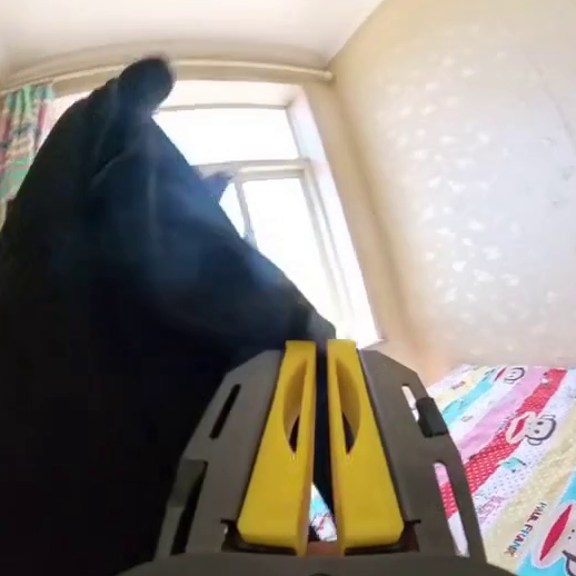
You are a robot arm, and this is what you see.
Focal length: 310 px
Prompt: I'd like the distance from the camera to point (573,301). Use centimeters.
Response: Close to 106.0 cm.

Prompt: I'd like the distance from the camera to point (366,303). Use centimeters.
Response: Close to 202.8 cm.

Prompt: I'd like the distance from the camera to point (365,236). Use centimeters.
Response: Close to 210.9 cm.

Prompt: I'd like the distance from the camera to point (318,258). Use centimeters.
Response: Close to 225.8 cm.

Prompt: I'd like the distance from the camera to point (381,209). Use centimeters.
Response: Close to 211.0 cm.

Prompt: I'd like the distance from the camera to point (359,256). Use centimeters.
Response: Close to 206.0 cm.

